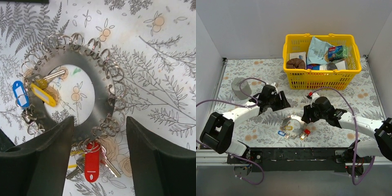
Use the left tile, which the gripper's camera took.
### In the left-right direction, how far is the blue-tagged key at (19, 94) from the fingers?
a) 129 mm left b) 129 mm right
a

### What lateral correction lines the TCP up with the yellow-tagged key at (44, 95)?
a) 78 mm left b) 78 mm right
a

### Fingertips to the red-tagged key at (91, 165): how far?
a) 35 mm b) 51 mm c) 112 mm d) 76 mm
d

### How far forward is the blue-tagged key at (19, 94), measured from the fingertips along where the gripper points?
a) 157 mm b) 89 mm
b

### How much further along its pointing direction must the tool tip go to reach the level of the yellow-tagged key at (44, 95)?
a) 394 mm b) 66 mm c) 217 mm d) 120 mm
b

